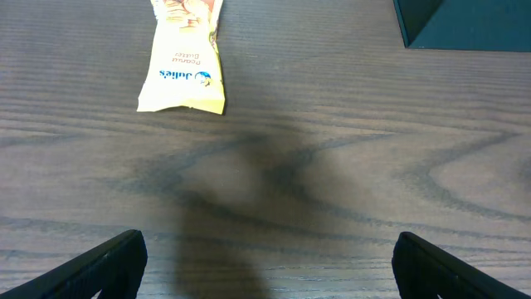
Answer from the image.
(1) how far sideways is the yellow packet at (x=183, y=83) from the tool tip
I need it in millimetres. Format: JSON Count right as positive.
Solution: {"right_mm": -64}
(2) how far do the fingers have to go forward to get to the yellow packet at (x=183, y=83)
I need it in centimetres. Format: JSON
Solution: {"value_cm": 13.7}
